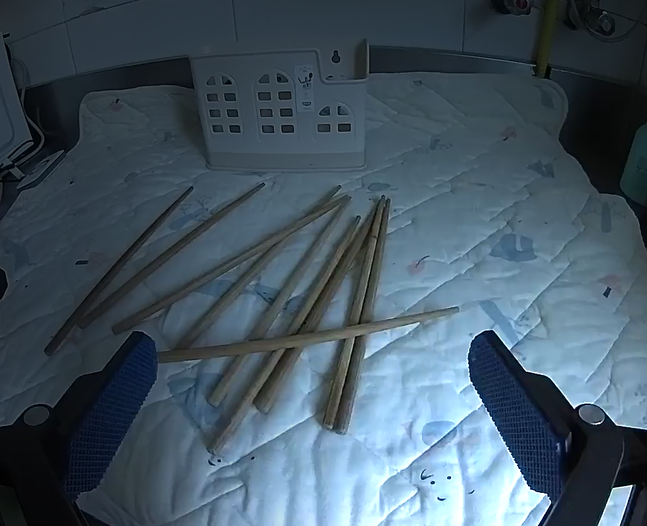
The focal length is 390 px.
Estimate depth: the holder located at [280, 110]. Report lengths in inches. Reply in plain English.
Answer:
The distance from the camera to the holder located at [280, 110] is 15.0 in.
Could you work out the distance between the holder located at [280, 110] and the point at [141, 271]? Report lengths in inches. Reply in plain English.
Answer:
The holder located at [280, 110] and the point at [141, 271] sit about 8.5 in from each other.
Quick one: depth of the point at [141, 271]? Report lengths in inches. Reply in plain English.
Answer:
From where the picture was taken, the point at [141, 271] is about 12.0 in away.
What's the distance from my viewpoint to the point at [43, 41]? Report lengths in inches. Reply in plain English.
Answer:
From where the picture was taken, the point at [43, 41] is about 19.1 in away.
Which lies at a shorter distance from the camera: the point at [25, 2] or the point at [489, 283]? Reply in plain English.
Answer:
In this photo, of the point at [25, 2] and the point at [489, 283], the one closer to the camera is the point at [489, 283].
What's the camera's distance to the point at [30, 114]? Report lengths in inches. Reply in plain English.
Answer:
Relative to the camera, the point at [30, 114] sits at a depth of 22.6 in.
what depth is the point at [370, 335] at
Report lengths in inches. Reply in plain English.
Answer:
From the viewpoint of this photo, the point at [370, 335] is 10.2 in away.
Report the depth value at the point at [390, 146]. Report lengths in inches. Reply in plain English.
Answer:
The camera is separated from the point at [390, 146] by 18.5 in.
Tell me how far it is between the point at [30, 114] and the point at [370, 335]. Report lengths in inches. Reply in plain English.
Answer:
The vector from the point at [30, 114] to the point at [370, 335] has a length of 31.0 in.
